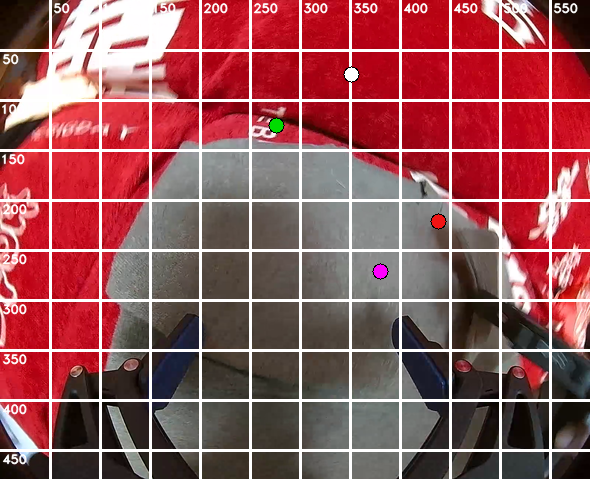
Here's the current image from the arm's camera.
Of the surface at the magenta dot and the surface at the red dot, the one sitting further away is the surface at the red dot.
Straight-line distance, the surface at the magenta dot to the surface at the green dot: 20.9 cm.
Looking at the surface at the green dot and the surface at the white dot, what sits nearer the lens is the surface at the white dot.
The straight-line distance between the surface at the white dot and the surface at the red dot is 19.5 cm.
